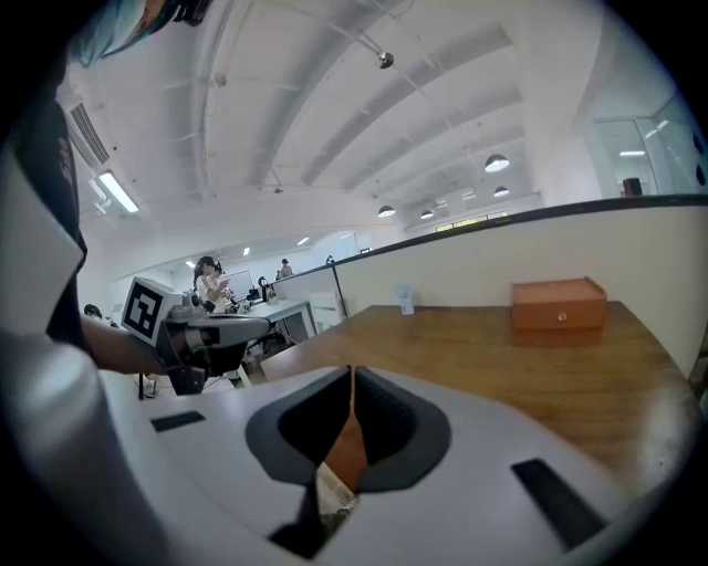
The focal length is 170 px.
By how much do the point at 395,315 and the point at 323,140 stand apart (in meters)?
3.807

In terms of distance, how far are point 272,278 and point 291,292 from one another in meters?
3.184

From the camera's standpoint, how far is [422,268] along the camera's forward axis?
2.048 ft

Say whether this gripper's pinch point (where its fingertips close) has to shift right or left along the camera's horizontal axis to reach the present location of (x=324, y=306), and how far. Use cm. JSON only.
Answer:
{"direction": "left", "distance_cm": 20.2}

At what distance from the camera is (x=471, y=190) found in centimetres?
442.5

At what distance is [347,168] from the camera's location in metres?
3.777

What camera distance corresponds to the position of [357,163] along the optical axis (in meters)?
3.650

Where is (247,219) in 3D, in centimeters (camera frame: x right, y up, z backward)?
(-249.9, 148.9, -326.5)

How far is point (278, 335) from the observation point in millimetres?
2614

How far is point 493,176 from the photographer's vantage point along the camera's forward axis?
379.0 centimetres

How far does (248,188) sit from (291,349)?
4285mm

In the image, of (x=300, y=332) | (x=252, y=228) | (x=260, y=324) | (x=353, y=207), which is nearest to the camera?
(x=260, y=324)

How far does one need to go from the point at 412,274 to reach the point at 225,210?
4194 mm

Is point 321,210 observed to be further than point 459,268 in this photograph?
Yes

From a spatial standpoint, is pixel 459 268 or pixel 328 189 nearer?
pixel 459 268

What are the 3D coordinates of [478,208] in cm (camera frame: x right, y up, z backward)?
(405.0, 253.0, -451.4)

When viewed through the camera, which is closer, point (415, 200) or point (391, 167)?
point (391, 167)

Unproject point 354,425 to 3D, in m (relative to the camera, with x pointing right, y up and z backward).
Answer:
(-0.003, -0.226, -0.220)

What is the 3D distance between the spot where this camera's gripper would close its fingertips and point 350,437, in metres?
0.200

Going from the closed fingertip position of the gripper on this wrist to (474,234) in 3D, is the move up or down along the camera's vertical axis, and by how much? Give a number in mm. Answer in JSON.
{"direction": "up", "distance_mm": 211}

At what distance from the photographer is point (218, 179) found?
97.50 inches

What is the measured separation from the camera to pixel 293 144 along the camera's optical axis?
2564 mm

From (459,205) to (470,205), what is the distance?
406mm

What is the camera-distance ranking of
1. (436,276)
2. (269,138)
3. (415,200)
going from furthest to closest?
(415,200), (269,138), (436,276)

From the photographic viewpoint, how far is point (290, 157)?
2868 millimetres

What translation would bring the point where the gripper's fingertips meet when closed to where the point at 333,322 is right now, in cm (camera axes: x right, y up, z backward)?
(-13.9, -18.8, -92.8)

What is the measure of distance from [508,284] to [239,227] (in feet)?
14.256
